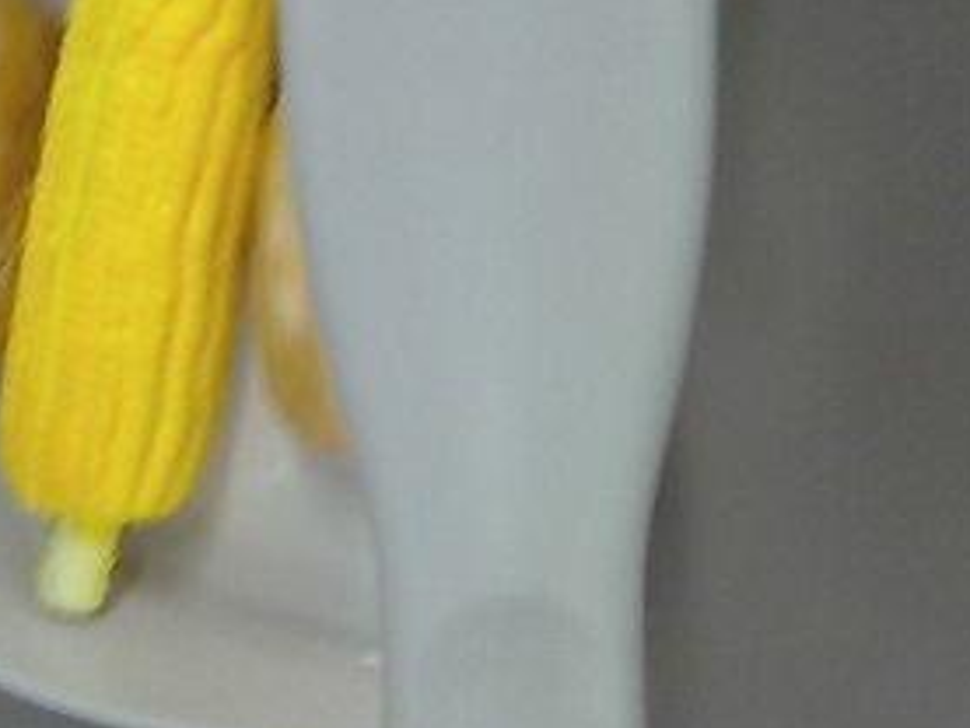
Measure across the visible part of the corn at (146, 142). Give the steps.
True size ≈ 4.7 cm
Edge pixels: (43, 126), (254, 160)
Apparent size = √((254 - 43)² + (160 - 126)²) = 214 px
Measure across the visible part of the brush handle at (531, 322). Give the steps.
True size ≈ 2.6 cm
Edge pixels: (323, 322), (688, 322)
Apparent size = 688 - 323 = 365 px
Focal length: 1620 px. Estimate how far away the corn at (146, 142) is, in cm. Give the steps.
Distance from the camera = focal length × true size / apparent size = 1620 × 4.7 / 214 = 35.6 cm
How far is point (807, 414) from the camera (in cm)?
33.0
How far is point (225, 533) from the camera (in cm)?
39.5
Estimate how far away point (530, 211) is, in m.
0.108
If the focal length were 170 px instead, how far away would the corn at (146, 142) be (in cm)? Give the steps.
Distance from the camera = focal length × true size / apparent size = 170 × 4.7 / 214 = 3.7 cm
